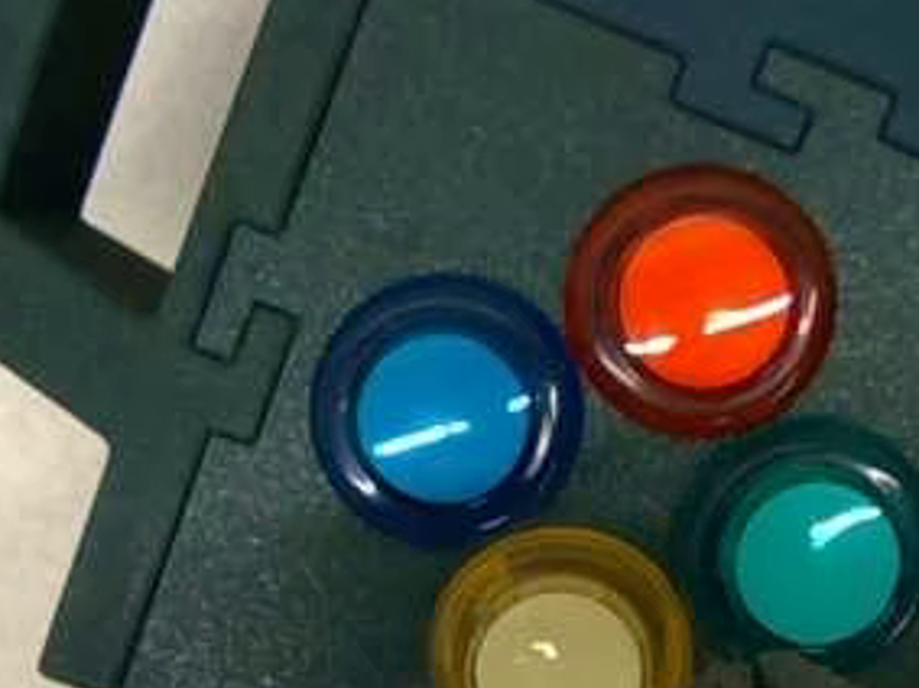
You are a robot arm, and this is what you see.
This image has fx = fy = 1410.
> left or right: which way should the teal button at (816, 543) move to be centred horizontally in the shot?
Left
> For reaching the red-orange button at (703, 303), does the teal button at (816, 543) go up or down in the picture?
Up
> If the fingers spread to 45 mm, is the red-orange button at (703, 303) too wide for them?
No
